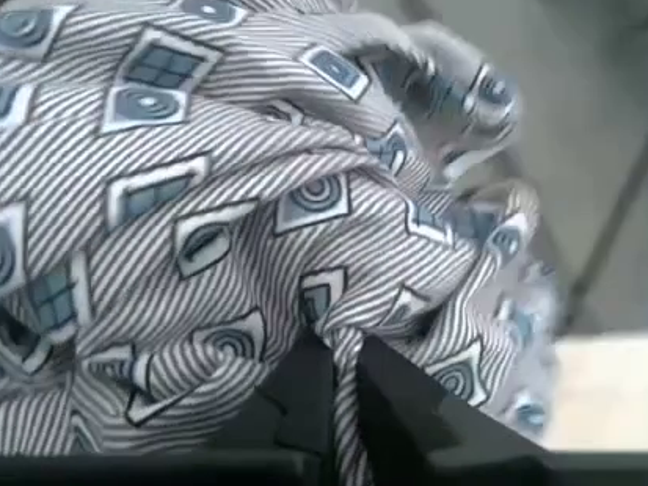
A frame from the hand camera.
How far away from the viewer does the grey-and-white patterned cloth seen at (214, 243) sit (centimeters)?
9.2 centimeters, roughly.
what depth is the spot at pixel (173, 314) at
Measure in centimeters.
The depth is 8.9 centimeters.
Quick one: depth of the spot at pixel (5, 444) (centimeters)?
That's 8.5 centimeters.
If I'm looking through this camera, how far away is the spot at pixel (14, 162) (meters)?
Close to 0.081 meters.
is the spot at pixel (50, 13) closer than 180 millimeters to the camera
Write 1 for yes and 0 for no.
1
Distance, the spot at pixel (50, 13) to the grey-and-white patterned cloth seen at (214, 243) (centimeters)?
Around 5.3 centimeters.
